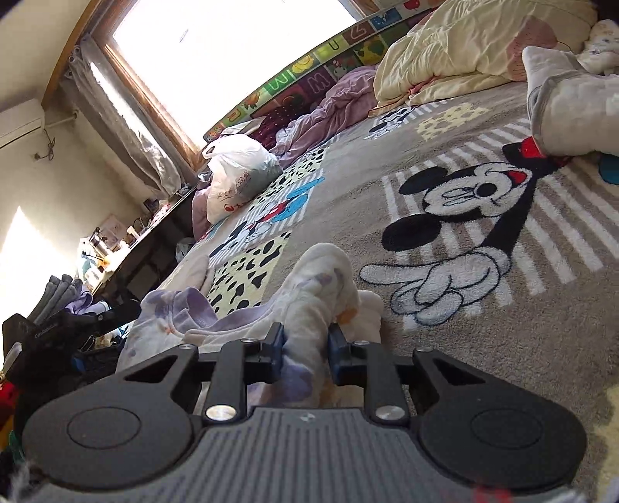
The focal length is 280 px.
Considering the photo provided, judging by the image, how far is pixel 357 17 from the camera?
3.723 ft

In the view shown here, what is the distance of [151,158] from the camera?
1.634 m

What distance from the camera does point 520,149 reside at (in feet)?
0.768

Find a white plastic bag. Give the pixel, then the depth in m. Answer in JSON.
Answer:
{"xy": [236, 170], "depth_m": 0.976}

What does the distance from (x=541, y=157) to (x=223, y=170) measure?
1.069 m

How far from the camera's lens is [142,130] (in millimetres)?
1557

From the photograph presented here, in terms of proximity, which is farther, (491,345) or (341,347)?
(491,345)

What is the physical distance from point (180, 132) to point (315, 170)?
1.409 m

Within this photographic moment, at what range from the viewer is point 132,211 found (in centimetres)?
202.9

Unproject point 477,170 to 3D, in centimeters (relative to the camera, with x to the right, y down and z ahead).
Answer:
(19.0, -10.0, 26.7)

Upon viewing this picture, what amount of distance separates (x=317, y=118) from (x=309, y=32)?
718 millimetres

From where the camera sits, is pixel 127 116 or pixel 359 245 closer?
pixel 359 245

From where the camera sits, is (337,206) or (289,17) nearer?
(337,206)

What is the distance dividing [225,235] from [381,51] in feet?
3.950

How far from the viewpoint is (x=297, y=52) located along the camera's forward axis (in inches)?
51.73

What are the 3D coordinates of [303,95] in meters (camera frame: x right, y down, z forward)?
(-0.013, -0.895, 1.374)

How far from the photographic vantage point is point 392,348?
0.184 m

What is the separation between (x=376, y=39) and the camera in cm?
109.9
